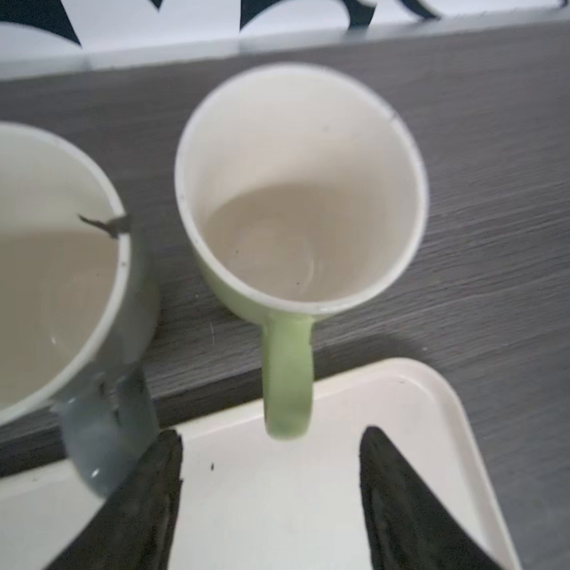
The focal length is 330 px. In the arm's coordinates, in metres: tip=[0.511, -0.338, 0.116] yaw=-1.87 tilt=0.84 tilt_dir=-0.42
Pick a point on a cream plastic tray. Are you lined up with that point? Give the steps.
Cream plastic tray: pixel (270, 500)
Going straight down, the gripper lands at: (243, 425)
Error right in the picture ≈ 0.014 m
Error up in the picture ≈ -0.032 m
Picture right, in the arm's axes = (cos(yaw), sin(yaw)) = (cos(-1.87), sin(-1.87)) = (-0.295, -0.956)
Picture up, in the arm's axes = (-sin(yaw), cos(yaw)) = (0.956, -0.295)
Move = error right × picture right + error up × picture up = 0.014 × (-0.295, -0.956) + (-0.032) × (0.956, -0.295) = (-0.035, -0.004) m
Target = tip + move = (0.511, -0.338) + (-0.035, -0.004) = (0.476, -0.342) m
Length of the move = √((-0.035)² + (-0.004)²) = 0.035 m
Lined up (within 0.02 m)? 0.035 ≥ 0.02, so no
